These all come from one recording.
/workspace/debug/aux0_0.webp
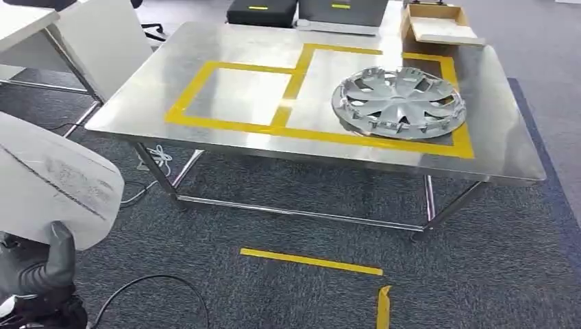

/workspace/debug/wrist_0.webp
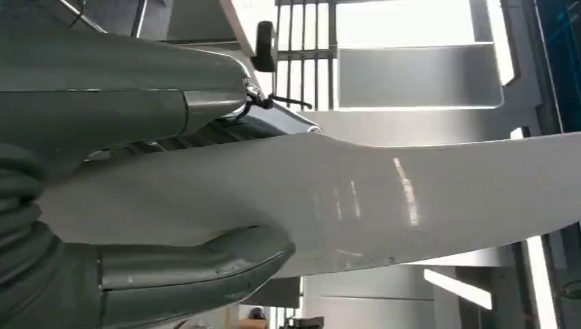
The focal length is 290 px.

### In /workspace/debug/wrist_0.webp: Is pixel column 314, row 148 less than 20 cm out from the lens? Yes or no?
Yes.

